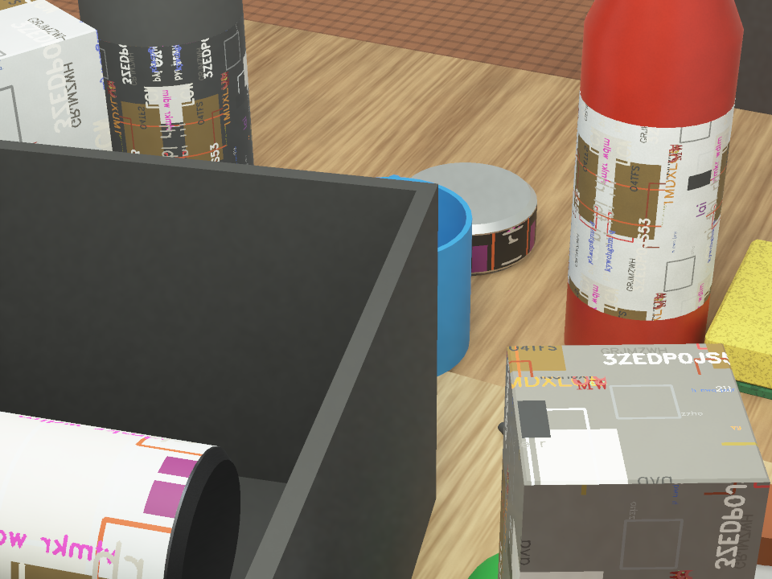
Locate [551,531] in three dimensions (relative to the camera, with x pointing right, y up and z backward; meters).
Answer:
(0.046, -0.067, -0.409)

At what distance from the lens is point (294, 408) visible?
2.234ft

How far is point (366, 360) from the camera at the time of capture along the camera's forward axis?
1.665 feet

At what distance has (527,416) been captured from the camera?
0.424 m

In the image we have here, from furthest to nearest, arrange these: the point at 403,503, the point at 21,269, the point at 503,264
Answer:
1. the point at 503,264
2. the point at 21,269
3. the point at 403,503

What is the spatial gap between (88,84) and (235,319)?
14.1cm

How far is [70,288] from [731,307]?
347 mm

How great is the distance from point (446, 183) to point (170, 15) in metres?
0.214

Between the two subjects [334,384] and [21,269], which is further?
[21,269]

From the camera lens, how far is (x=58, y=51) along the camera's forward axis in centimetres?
68.7

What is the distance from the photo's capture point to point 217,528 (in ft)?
1.738

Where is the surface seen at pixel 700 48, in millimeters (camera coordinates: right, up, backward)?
(145, 111, -681)

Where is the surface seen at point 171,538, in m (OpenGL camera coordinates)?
(-0.072, -0.083, -0.493)

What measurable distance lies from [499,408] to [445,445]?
4.2cm

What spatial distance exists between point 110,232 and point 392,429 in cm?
16.8

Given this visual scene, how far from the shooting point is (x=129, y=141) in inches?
31.59

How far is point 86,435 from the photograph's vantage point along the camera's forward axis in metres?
0.525

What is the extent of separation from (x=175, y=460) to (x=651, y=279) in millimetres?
319

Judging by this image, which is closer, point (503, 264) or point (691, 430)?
point (691, 430)

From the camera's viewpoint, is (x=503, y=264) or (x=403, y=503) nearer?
(x=403, y=503)

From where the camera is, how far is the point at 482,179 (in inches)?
35.39

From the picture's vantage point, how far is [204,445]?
527 mm

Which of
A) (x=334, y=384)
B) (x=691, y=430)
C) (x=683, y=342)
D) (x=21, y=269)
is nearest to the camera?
(x=691, y=430)
